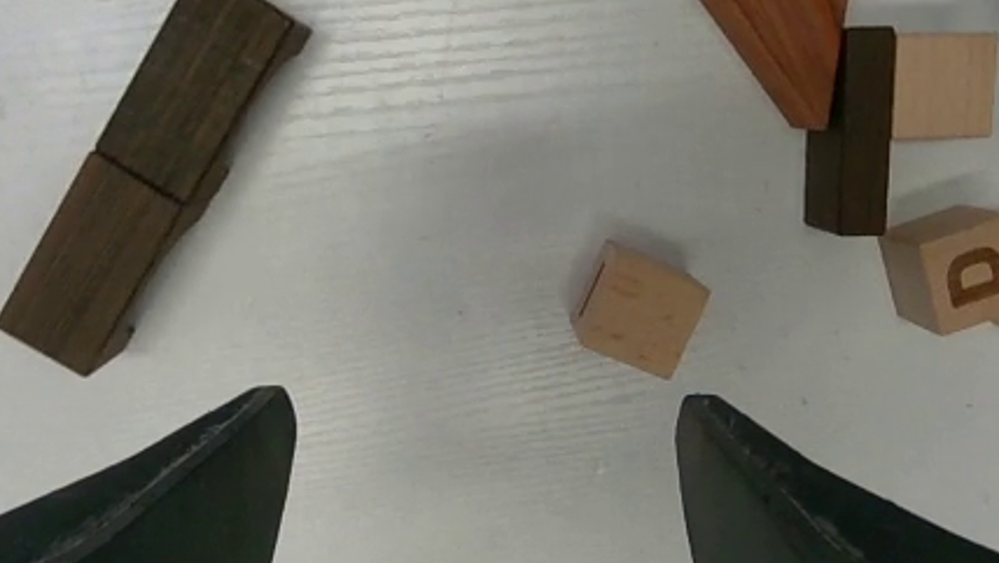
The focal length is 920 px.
[request] If an object sitting exactly at the photo's centre swapped places with the red-brown wedge, which way would the red-brown wedge move, left or right?
[reply] Left
[request] Would a gripper nudging the red-brown wedge straight to the image's vertical midline push it right or left?
[reply] Left
[request] Was the camera aimed too far left to have the pale block near (944, 85) centred?
[reply] Yes
[request] Scanning the image left to right, which of the dark brown block near (857, 127) or the lone pale cube near (638, 309) would the arm reach last?
[reply] The dark brown block
[request] Which side of the frame, right or left, would you cut away to lose the lone pale cube near (638, 309) while keeping the pale block near (944, 85)?
[reply] Left
[request] With a gradient filter shading the upper part of the frame, which of the lone pale cube near (638, 309) or the red-brown wedge receives heavier shading?
[reply] The red-brown wedge
